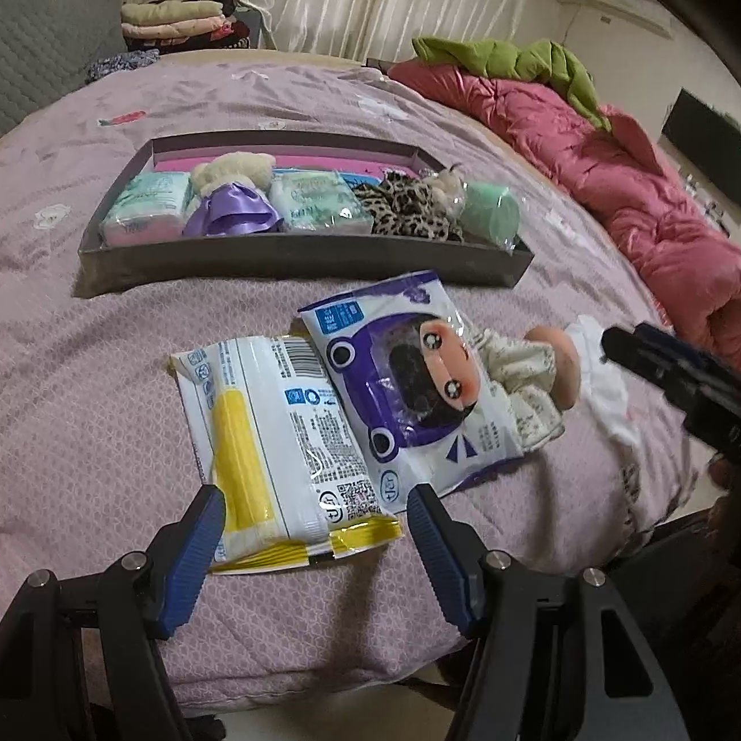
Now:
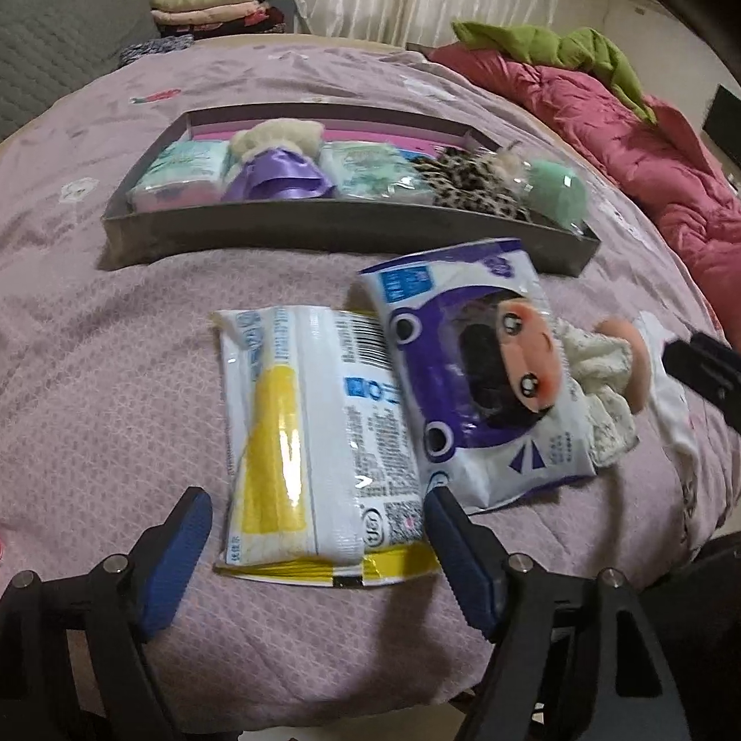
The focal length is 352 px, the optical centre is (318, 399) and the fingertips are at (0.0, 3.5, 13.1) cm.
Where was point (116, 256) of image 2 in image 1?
[90, 283]
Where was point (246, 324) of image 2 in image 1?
[197, 362]
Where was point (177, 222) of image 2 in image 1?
[144, 255]
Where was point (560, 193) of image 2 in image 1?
[492, 212]
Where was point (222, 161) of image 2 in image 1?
[184, 194]
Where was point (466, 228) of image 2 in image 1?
[400, 252]
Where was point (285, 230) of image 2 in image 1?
[239, 261]
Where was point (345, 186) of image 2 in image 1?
[292, 218]
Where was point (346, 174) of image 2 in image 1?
[294, 206]
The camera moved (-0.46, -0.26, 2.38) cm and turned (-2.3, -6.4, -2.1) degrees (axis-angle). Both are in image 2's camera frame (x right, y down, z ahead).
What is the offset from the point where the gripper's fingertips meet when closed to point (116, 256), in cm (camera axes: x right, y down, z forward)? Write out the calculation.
Match in image 1: (90, 283)
Lens distortion: too large to triangulate
Depth by eye ≈ 14.6 cm
Right of the camera ≈ -10.3 cm
Down from the camera ≈ -7.3 cm
Offset = (right, down, depth) − fingertips = (-10.3, -7.3, 14.6) − (0.0, 3.5, 13.1) = (-10.3, -10.8, 1.5) cm
Between the fingers? no
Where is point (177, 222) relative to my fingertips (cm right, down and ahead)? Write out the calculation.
Match in image 1: (144, 255)
Lens distortion: too large to triangulate
Depth by eye ≈ 13.7 cm
Right of the camera ≈ -6.5 cm
Down from the camera ≈ -8.1 cm
Offset = (right, down, depth) − fingertips = (-6.5, -8.1, 13.7) − (0.0, 3.5, 13.1) = (-6.5, -11.6, 0.6) cm
Between the fingers? no
